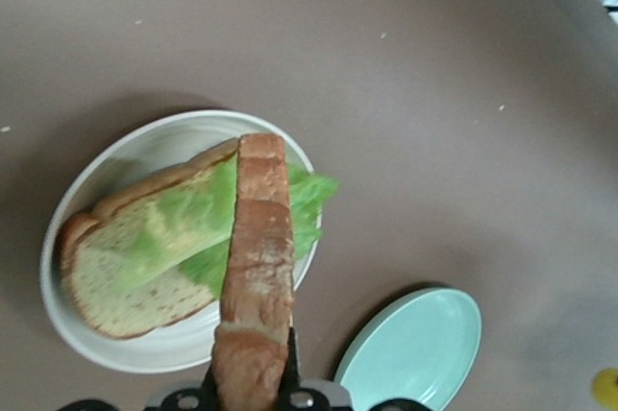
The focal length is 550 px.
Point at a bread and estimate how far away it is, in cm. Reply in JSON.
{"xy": [256, 300], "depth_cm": 13.7}
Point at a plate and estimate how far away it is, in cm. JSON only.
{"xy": [415, 350], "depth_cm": 59.5}
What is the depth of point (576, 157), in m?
0.637
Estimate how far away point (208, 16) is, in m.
0.349
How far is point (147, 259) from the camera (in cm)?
31.3
